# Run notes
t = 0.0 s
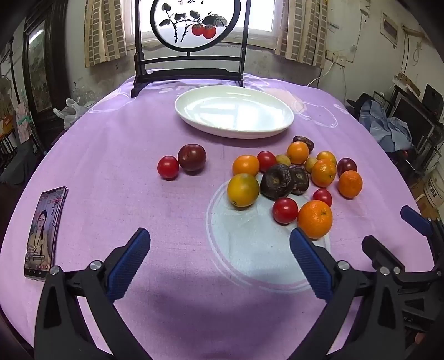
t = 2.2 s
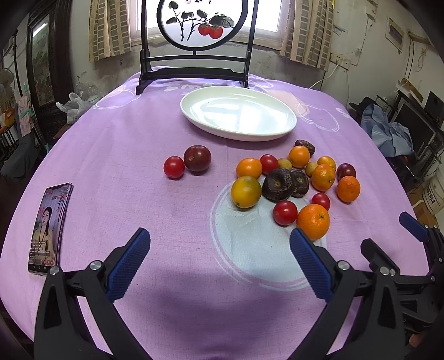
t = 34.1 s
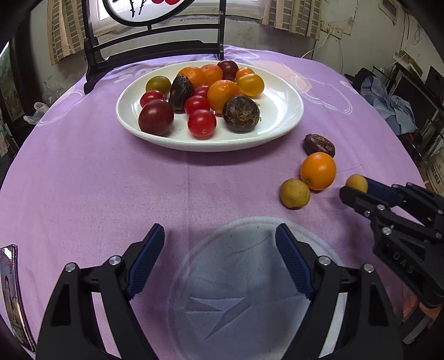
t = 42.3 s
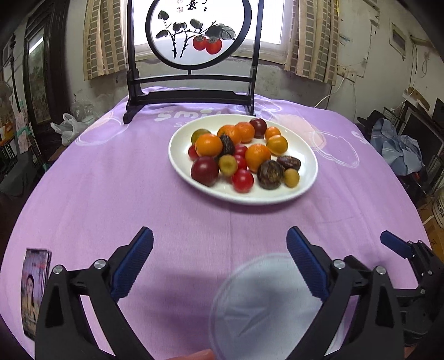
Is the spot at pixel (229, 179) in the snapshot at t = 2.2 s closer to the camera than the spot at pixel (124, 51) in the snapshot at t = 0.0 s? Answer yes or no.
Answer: yes
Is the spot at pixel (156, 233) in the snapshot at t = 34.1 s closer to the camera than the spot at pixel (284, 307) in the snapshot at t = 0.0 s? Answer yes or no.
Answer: yes
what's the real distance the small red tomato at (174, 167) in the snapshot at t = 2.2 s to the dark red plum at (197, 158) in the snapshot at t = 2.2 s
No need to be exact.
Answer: 3 cm
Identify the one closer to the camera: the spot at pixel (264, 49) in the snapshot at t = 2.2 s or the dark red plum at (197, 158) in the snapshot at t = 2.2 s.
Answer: the dark red plum at (197, 158) in the snapshot at t = 2.2 s
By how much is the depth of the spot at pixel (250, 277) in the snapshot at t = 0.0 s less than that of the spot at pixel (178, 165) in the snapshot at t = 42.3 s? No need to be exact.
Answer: 10 cm
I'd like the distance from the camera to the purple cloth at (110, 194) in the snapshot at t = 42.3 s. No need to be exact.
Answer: 23 cm
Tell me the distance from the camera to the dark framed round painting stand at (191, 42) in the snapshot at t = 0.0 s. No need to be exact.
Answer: 39 cm
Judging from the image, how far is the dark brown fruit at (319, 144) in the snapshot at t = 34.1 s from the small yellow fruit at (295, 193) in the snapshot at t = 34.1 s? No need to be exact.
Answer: 8 cm
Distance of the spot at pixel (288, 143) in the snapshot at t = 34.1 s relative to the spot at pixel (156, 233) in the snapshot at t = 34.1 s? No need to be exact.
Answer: 18 cm
